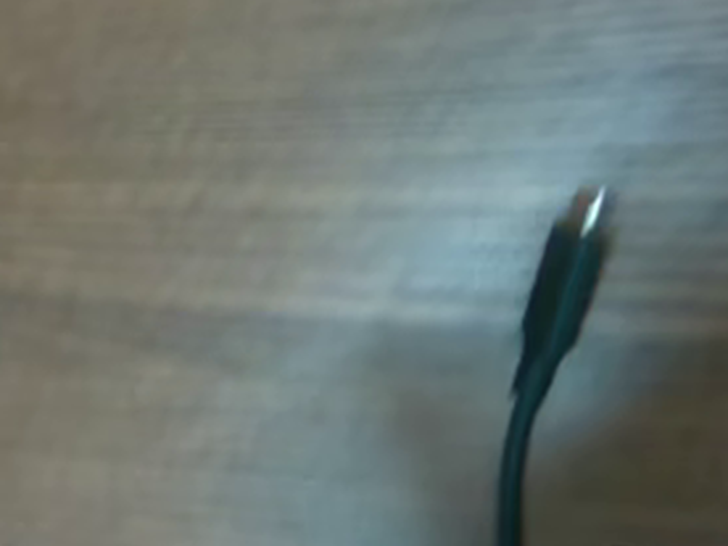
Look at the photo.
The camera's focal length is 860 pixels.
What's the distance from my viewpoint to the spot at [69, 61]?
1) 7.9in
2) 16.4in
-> 1) 7.9in
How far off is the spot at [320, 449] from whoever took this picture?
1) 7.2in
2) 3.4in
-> 1) 7.2in
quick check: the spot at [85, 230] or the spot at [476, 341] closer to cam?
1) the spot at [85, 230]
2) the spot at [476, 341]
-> 2) the spot at [476, 341]
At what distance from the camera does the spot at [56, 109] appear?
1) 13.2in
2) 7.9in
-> 2) 7.9in
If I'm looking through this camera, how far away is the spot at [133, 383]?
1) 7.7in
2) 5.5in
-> 1) 7.7in
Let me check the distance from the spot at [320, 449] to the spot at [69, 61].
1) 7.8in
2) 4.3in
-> 2) 4.3in
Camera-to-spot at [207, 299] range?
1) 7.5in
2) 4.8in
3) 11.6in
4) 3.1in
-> 1) 7.5in
